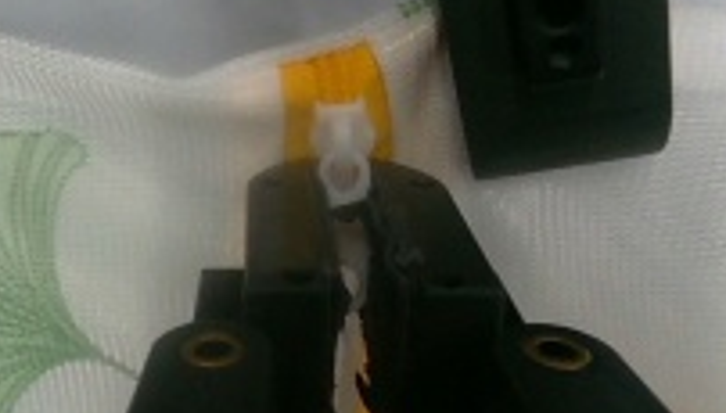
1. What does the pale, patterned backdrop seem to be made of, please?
Woven or mesh fabric
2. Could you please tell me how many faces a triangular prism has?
Five faces
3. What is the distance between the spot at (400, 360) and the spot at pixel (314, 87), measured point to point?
About 43 mm.
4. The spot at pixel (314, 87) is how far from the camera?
About 106 mm.
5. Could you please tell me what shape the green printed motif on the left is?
It is shaped like a fan, similar to a ginkgo leaf.
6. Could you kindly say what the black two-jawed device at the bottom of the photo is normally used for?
Gripping and holding objects
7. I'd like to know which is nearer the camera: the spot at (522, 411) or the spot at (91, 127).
The spot at (522, 411).
